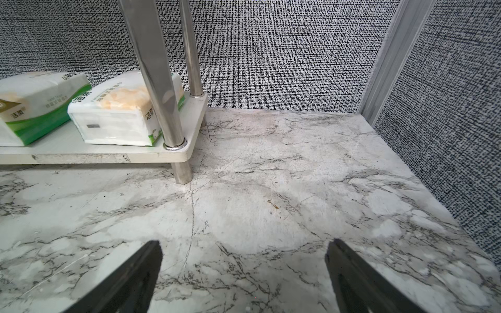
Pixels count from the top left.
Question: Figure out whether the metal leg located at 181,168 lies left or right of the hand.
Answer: My answer: left.

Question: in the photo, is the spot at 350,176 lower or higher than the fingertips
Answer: The spot at 350,176 is higher in the photo.

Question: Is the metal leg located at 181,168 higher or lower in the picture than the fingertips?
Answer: The metal leg located at 181,168 is higher in the picture.

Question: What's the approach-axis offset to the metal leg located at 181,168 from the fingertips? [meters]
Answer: Still 0.150 meters.

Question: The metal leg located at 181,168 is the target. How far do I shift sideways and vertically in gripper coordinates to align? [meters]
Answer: Move 0.090 meters to the left and 0.044 meters down.

